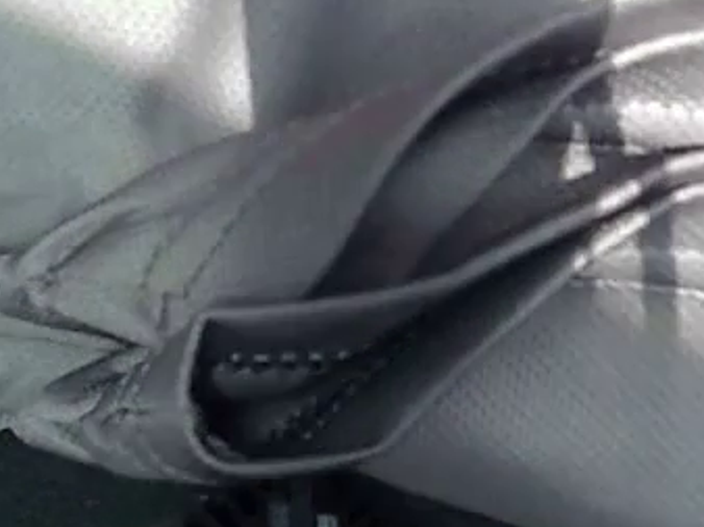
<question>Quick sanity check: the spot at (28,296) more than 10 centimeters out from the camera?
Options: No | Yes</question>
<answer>Yes</answer>
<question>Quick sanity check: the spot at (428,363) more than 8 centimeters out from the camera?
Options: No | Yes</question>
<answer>Yes</answer>
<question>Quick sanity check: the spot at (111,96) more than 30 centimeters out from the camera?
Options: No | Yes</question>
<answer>No</answer>
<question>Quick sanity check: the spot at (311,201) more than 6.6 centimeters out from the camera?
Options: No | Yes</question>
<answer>Yes</answer>
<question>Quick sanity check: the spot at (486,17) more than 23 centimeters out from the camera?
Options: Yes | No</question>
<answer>No</answer>
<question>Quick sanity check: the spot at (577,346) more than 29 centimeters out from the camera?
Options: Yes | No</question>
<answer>No</answer>
